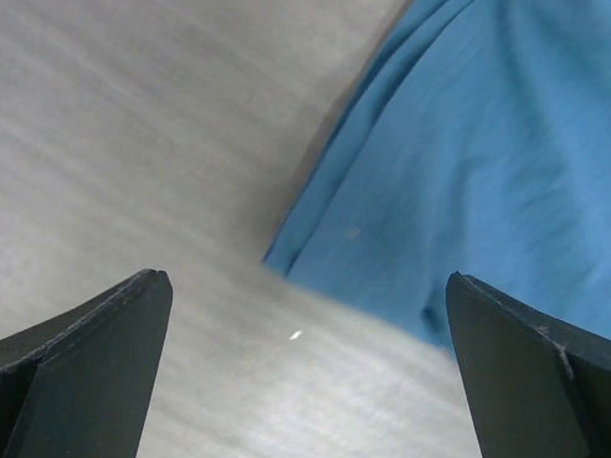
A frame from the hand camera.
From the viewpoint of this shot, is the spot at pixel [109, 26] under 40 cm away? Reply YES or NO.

YES

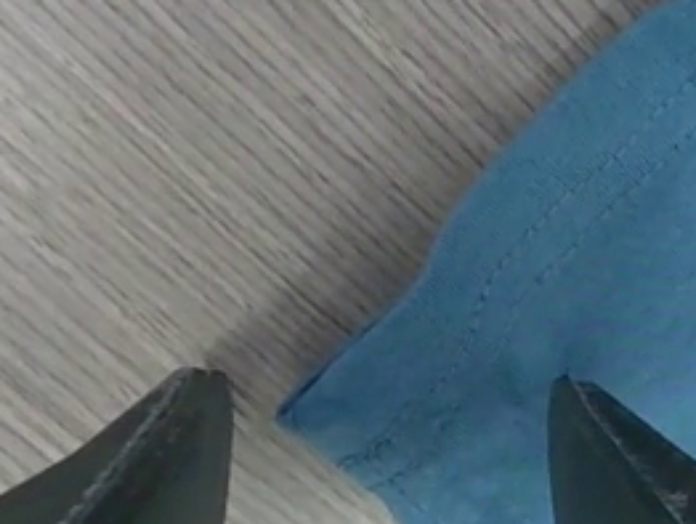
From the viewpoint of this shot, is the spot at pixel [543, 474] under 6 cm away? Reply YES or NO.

NO

